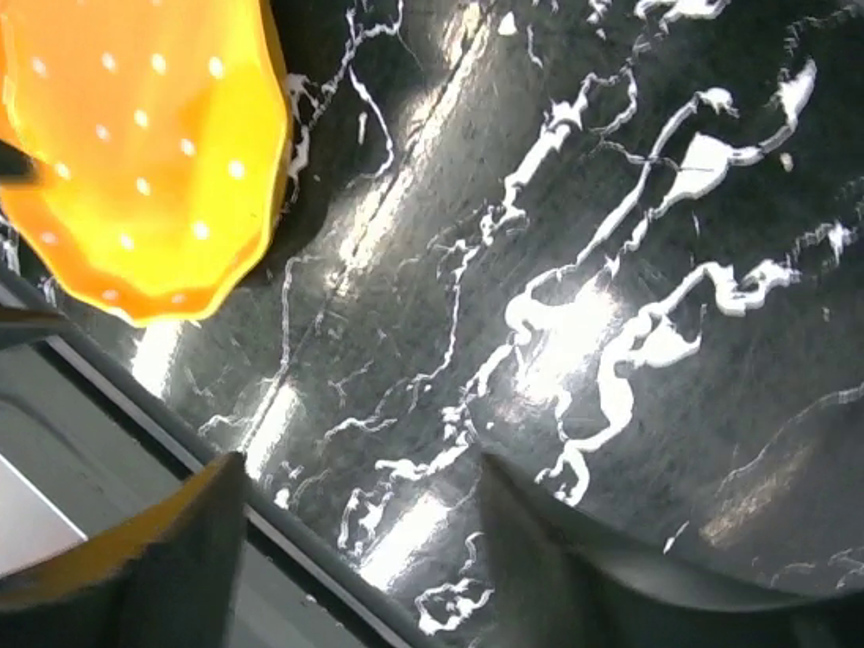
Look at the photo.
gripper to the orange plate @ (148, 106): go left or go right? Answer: left
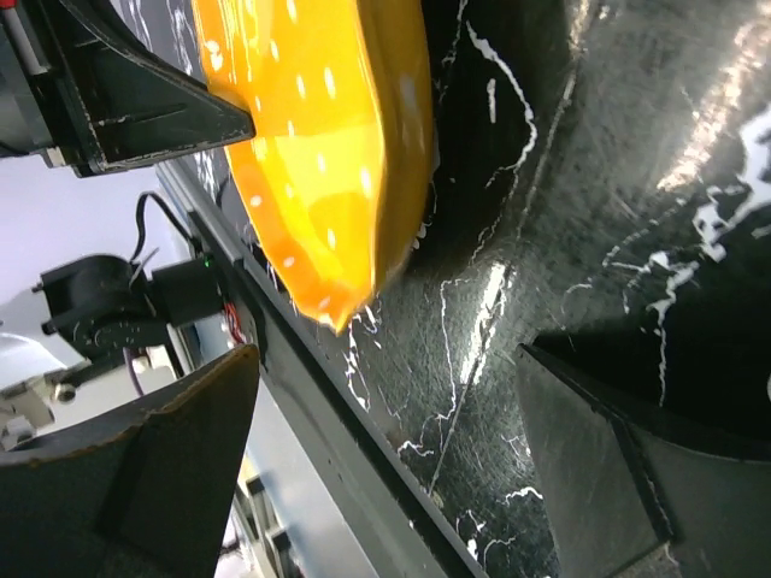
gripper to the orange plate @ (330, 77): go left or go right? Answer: left
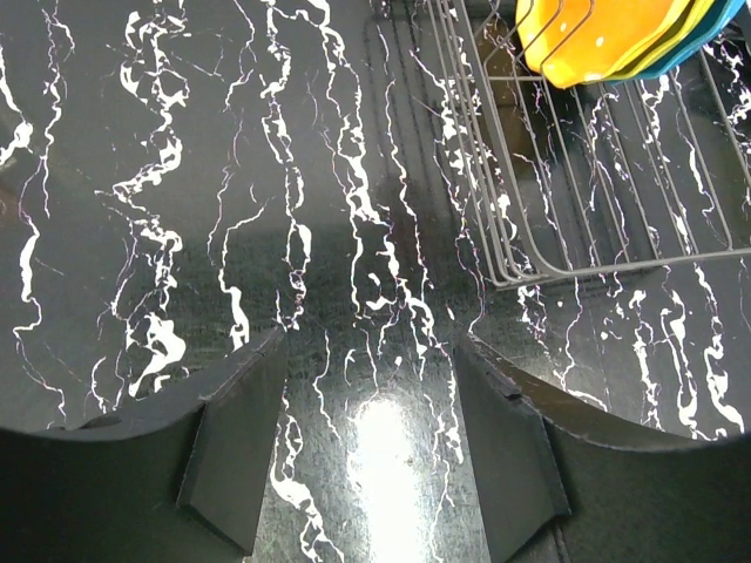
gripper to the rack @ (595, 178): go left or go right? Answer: right
